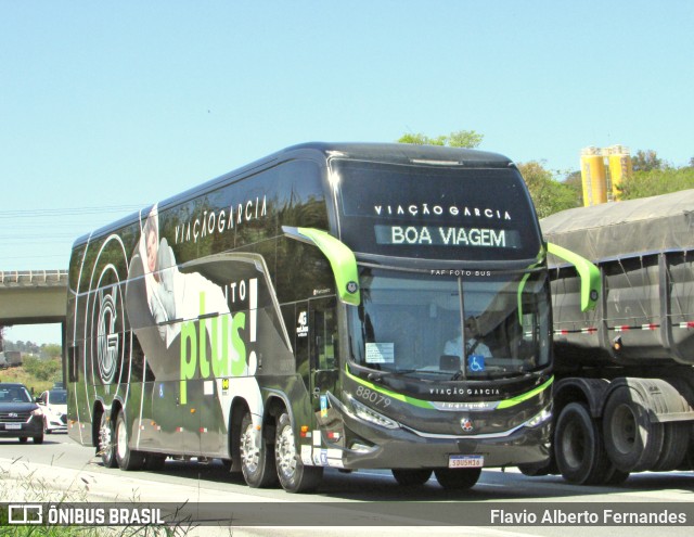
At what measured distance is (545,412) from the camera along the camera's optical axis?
14797 millimetres

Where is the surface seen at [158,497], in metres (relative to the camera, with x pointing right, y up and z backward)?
(-2.26, -2.75, -15.20)

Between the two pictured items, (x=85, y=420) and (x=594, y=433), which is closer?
(x=594, y=433)

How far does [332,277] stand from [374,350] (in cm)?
99

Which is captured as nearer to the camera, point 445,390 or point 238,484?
point 445,390

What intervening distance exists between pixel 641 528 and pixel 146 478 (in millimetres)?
10215

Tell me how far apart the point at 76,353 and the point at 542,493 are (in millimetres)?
12860

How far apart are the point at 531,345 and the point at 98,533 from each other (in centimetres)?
663

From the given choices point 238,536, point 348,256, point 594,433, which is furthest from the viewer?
point 594,433

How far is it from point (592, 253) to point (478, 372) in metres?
3.43

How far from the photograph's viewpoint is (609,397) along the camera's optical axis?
16469 millimetres

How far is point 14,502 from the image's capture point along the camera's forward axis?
36.3ft

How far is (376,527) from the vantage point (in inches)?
451

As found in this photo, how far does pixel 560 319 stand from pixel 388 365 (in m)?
4.19

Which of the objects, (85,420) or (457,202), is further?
(85,420)

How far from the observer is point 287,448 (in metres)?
15.5

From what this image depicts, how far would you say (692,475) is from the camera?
62.7 feet

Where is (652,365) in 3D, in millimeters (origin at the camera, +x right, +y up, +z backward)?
(3873, -1225, -16062)

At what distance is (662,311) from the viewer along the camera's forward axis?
1514 centimetres

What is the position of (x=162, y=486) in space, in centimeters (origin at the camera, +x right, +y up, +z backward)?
(-258, -304, -1767)

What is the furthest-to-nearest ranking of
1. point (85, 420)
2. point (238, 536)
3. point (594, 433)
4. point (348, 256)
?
point (85, 420) > point (594, 433) > point (348, 256) > point (238, 536)

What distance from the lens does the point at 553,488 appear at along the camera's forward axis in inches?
646

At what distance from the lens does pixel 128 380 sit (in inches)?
870
